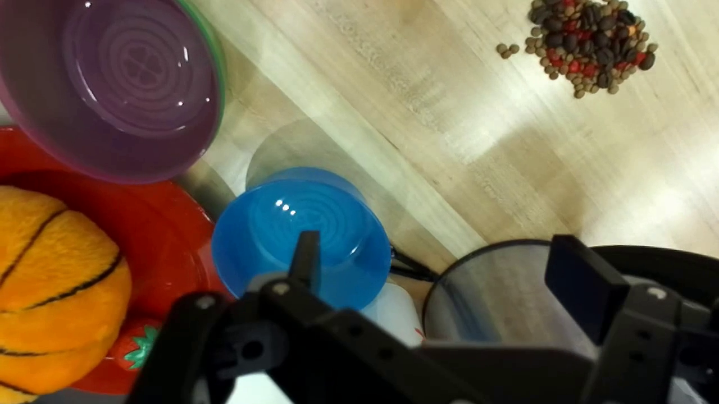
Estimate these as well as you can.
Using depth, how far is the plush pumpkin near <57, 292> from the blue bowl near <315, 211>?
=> about 17.0cm
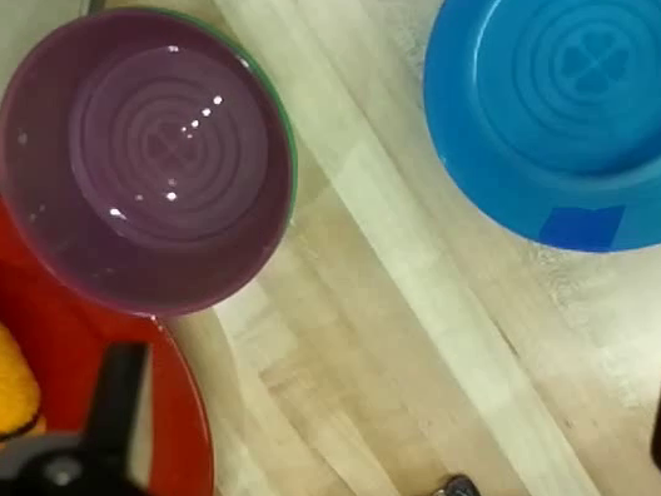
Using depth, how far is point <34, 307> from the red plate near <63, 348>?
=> about 2.5cm
